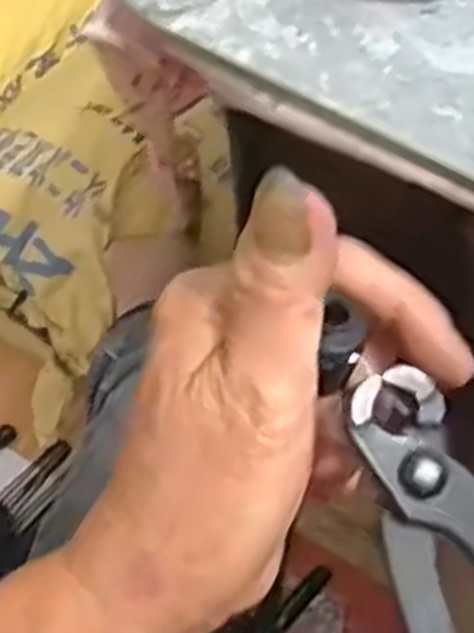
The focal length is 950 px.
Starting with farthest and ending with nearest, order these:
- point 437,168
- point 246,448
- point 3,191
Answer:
point 3,191 → point 437,168 → point 246,448

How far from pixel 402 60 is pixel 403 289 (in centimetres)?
18.8

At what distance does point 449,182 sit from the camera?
392 millimetres

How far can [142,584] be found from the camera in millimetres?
238

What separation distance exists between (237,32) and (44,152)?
0.65 metres

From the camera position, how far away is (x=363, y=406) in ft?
0.75

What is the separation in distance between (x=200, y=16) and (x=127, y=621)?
0.27m

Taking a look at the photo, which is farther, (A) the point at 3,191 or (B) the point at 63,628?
(A) the point at 3,191

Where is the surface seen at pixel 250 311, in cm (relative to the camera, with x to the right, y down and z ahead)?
(0.3, -0.1, 22.6)

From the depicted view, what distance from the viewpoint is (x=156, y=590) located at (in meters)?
0.24

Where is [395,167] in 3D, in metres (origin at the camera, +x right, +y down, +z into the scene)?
(0.067, -0.063, 0.398)

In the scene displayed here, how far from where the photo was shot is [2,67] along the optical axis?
1247 millimetres

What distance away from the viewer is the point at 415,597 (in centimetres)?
23.2

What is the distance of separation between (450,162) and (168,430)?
0.668 ft

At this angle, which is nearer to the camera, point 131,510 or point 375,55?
point 131,510

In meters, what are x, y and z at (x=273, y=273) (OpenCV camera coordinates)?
(0.008, -0.010, 0.223)

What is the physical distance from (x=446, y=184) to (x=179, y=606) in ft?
0.73

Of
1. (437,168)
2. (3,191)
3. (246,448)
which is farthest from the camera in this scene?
(3,191)

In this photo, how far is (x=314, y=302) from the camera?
22.8 cm

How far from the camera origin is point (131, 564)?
0.778 ft

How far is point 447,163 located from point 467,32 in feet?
0.22

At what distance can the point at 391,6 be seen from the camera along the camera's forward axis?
0.42 meters

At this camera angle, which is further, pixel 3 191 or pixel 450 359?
pixel 3 191
